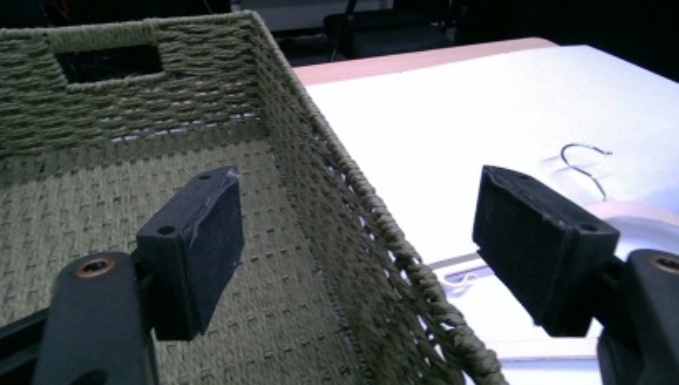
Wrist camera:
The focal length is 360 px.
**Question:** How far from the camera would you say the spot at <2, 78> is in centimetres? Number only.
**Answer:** 29.5

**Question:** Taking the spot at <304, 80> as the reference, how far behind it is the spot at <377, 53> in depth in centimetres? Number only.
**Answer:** 50.9

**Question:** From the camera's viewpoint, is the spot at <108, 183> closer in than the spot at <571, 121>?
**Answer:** Yep.

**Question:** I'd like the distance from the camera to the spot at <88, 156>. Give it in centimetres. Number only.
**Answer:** 34.2

